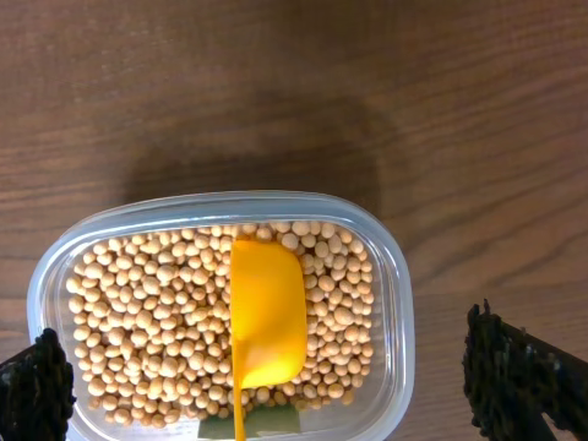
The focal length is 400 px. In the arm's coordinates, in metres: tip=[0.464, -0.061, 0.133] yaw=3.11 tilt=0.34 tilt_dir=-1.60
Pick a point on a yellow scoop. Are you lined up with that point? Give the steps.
Yellow scoop: at (267, 308)
Going straight down, the gripper lands at: (255, 288)
Offset right in the image ≈ 0.005 m
Offset up in the image ≈ -0.008 m
Image right, in the arm's axes = (cos(yaw), sin(yaw)) = (cos(3.11), sin(3.11)) = (-1.000, 0.032)
Image up, in the arm's axes = (-sin(yaw), cos(yaw)) = (-0.032, -1.000)
Move = offset right × image right + offset up × image up = 0.005 × (-1.000, 0.032) + (-0.008) × (-0.032, -1.000) = (-0.005, 0.008) m
Goal = tip + move = (0.464, -0.061) + (-0.005, 0.008) = (0.459, -0.053) m
Length of the move = √((-0.005)² + 0.008²) = 0.009 m
Lined up (within 0.02 m)? 0.009 < 0.02, so yes
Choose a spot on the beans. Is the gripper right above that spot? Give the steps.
Beans: at (162, 320)
Going straight down, the gripper lands at: (255, 288)
Offset right in the image ≈ -0.042 m
Offset up in the image ≈ -0.018 m
Image right, in the arm's axes = (cos(yaw), sin(yaw)) = (cos(3.11), sin(3.11)) = (-1.000, 0.032)
Image up, in the arm's axes = (-sin(yaw), cos(yaw)) = (-0.032, -1.000)
Move = offset right × image right + offset up × image up = -0.042 × (-1.000, 0.032) + (-0.018) × (-0.032, -1.000) = (0.043, 0.017) m
Goal = tip + move = (0.464, -0.061) + (0.043, 0.017) = (0.507, -0.044) m
Length of the move = √(0.043² + 0.017²) = 0.046 m
Lined up (within 0.02 m)? 0.046 ≥ 0.02, so no
